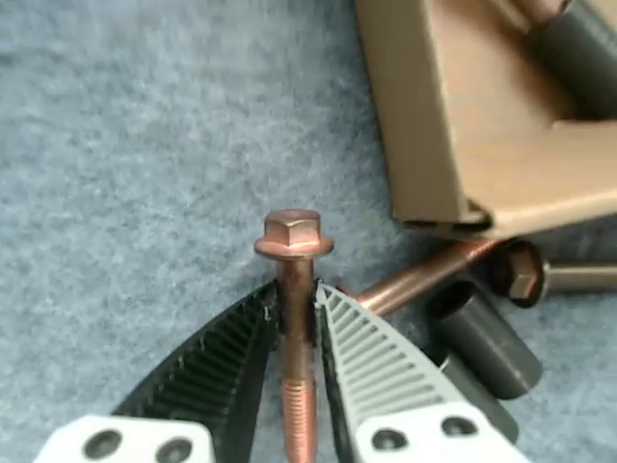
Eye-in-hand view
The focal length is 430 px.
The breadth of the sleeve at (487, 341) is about 1.7 cm.
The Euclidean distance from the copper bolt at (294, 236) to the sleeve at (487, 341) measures 6.7 cm.
